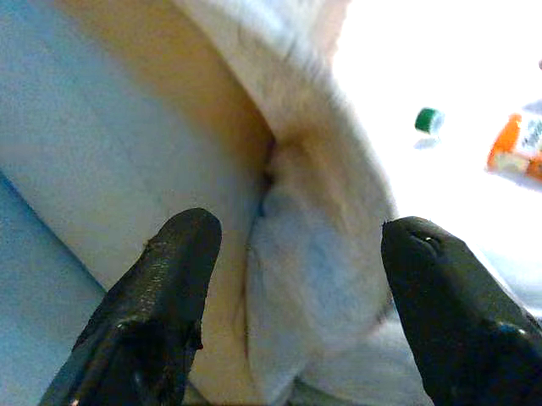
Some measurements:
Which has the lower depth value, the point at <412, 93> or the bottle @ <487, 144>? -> the bottle @ <487, 144>
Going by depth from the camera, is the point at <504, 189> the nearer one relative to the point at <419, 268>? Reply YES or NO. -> NO
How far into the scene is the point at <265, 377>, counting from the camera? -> approx. 37.6 cm
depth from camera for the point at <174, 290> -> approx. 6.6 cm
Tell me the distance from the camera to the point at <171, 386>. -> approx. 6.7 cm
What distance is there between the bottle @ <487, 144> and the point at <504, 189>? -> approx. 5.3 cm
